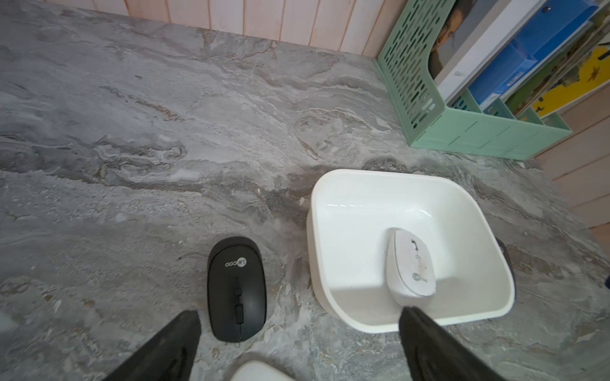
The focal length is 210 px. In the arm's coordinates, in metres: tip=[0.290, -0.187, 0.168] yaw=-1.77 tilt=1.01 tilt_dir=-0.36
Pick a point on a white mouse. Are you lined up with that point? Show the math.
White mouse: pixel (410, 270)
Spot straight below the gripper: (265, 321)
Gap right in the image: about 0.166 m
Gap up in the image: about 0.049 m
Image right, in the arm's axes = (cos(yaw), sin(yaw)) = (cos(-1.77), sin(-1.77)) = (-0.198, -0.980)
Image up, in the arm's axes = (-sin(yaw), cos(yaw)) = (0.980, -0.198)
Move = gap right * image right + gap up * image up = 0.166 * (-0.198, -0.980) + 0.049 * (0.980, -0.198) = (0.015, -0.172) m
New position = tip + move = (0.290, -0.187) + (0.015, -0.172) = (0.305, -0.359) m
Distance to move = sqrt(0.015^2 + (-0.172)^2) = 0.173 m
Lined up (within 0.02 m)? 0.173 >= 0.02, so no
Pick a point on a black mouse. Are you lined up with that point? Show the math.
Black mouse: pixel (236, 274)
Spot straight below the gripper: (265, 321)
Gap right in the image: about -0.033 m
Gap up in the image: about 0.038 m
Image right, in the arm's axes = (cos(yaw), sin(yaw)) = (cos(-1.77), sin(-1.77)) = (-0.198, -0.980)
Image up, in the arm's axes = (-sin(yaw), cos(yaw)) = (0.980, -0.198)
Move = gap right * image right + gap up * image up = -0.033 * (-0.198, -0.980) + 0.038 * (0.980, -0.198) = (0.044, 0.025) m
New position = tip + move = (0.290, -0.187) + (0.044, 0.025) = (0.334, -0.162) m
Distance to move = sqrt(0.044^2 + 0.025^2) = 0.051 m
Lined up (within 0.02 m)? 0.051 >= 0.02, so no
